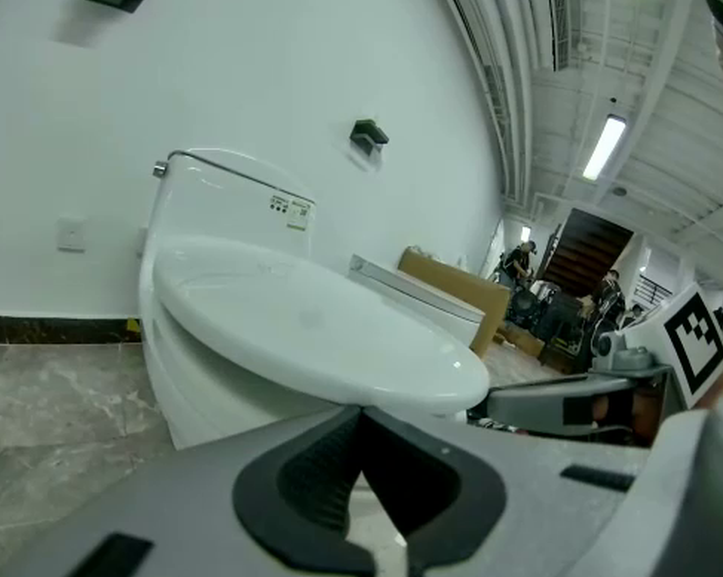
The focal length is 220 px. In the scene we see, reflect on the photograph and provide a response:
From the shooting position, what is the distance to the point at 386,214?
139.2cm

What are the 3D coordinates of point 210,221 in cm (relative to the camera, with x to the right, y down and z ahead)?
(-31.9, -14.4, 41.3)

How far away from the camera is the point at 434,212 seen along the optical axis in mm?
1890

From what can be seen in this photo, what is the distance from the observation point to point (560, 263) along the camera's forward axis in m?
4.110

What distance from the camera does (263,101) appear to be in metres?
0.621

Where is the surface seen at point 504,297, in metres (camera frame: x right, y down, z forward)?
(0.934, 0.053, 1.324)

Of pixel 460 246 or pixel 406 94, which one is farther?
pixel 460 246

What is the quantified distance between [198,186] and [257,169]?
142 mm

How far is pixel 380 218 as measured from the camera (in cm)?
136.7

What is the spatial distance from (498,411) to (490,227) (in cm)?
472.0

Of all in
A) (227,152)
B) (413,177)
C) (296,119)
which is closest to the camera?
(227,152)

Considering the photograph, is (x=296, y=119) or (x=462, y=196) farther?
(x=462, y=196)

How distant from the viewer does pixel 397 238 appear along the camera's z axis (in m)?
1.588

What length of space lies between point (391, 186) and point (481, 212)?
2.511 meters

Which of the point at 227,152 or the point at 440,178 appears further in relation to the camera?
the point at 440,178

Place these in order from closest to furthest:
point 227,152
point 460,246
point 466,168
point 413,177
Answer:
point 227,152, point 413,177, point 466,168, point 460,246

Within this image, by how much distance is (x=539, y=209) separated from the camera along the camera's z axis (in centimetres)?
387.0

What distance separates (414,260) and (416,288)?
0.837 m

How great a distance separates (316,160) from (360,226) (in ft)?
1.479

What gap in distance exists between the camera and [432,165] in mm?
1592

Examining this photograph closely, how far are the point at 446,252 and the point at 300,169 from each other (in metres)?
2.051

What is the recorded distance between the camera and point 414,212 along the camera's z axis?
164.7cm

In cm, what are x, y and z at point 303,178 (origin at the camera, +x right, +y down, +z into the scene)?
(-24.3, -46.5, 88.0)
